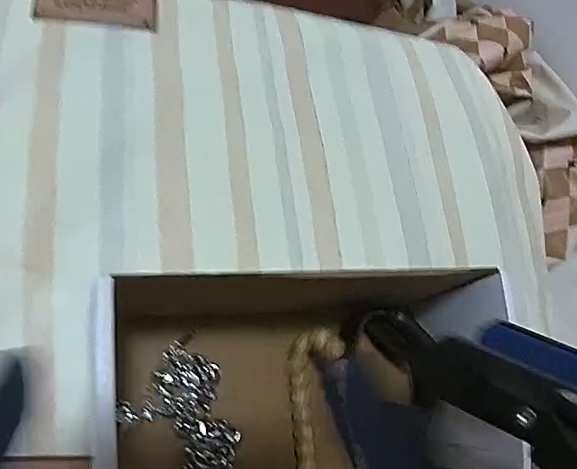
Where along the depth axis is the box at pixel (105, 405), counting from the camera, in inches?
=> 5.6
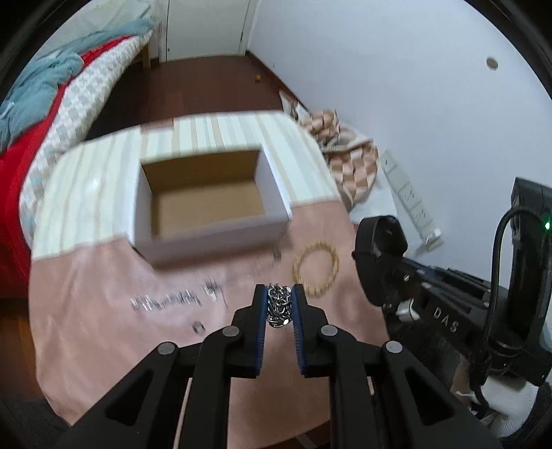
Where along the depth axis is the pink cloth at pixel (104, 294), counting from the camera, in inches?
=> 8.0
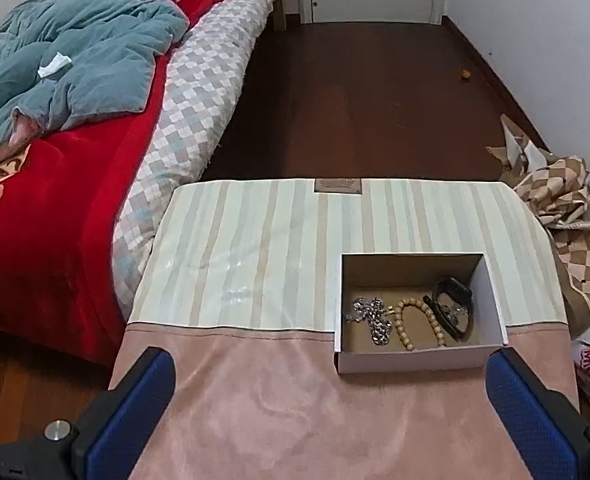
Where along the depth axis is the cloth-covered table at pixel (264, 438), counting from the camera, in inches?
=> 14.6
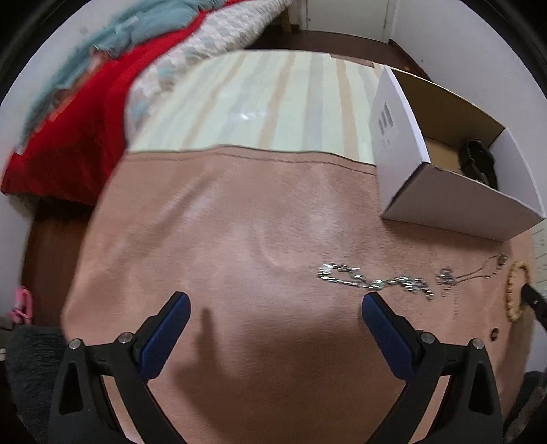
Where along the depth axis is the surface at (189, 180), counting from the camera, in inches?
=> 6.7
